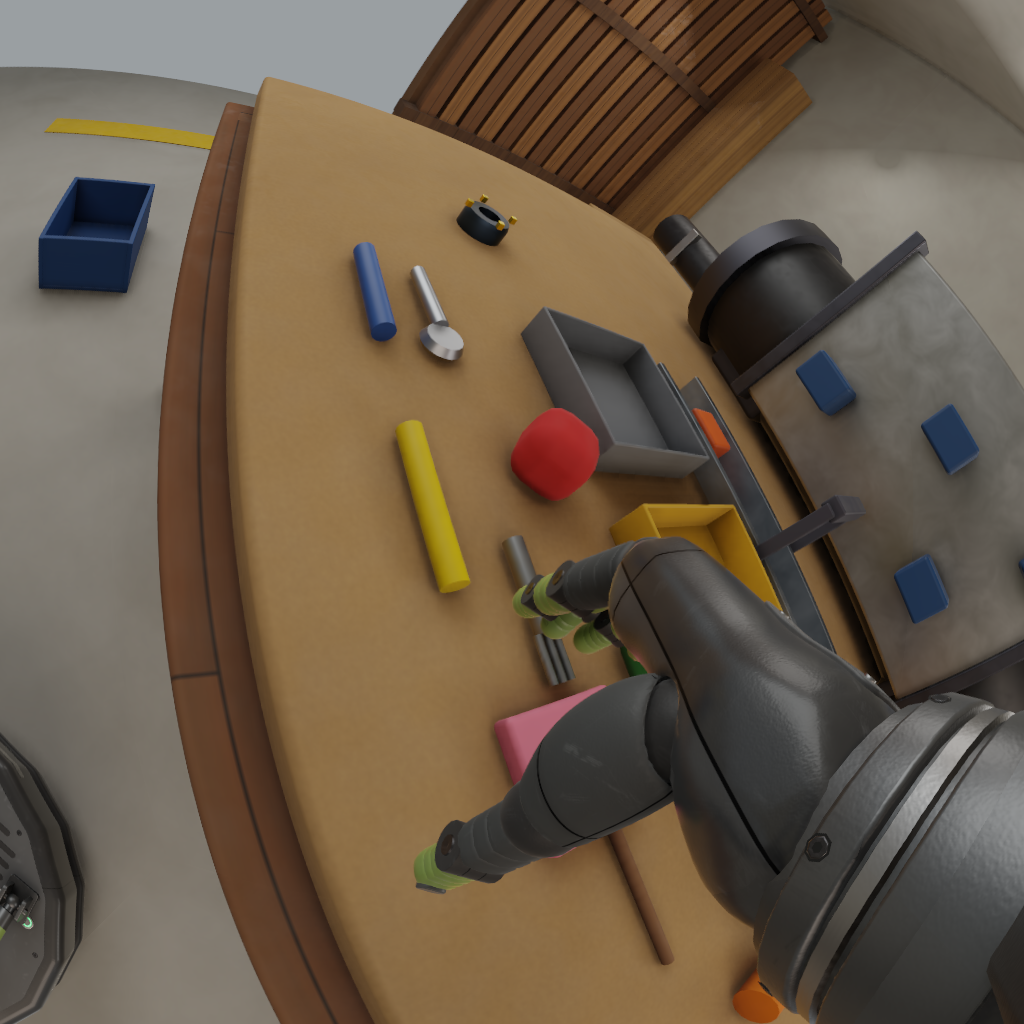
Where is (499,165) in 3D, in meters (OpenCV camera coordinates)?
(-0.026, -0.713, 0.884)

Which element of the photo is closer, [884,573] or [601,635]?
[601,635]

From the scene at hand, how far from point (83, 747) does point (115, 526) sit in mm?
464

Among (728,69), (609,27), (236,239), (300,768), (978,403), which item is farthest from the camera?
(728,69)

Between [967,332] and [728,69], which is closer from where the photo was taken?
[967,332]

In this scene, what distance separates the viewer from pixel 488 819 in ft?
0.383

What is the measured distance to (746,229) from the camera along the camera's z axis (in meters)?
2.930

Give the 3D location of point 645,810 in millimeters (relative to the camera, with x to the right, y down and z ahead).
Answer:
(27, 61, 89)

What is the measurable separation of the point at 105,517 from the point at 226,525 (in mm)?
874

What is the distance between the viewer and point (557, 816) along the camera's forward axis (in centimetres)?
9.6

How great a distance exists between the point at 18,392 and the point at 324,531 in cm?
123.1

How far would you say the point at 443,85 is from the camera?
7.308 feet

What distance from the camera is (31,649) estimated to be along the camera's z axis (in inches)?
24.99

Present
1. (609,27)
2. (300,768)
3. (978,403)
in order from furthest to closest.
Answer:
(609,27) → (978,403) → (300,768)

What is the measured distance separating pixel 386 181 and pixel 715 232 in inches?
134.89

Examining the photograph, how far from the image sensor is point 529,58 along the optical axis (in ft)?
7.284

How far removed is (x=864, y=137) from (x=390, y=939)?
4058 mm

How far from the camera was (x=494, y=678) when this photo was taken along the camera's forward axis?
0.303m

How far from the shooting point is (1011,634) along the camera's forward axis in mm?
459

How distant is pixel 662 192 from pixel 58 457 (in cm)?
374.3

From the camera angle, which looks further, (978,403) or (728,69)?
(728,69)

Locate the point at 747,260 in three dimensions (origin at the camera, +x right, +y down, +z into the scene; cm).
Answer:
(42.3, -45.2, 77.5)

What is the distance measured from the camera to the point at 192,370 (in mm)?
334
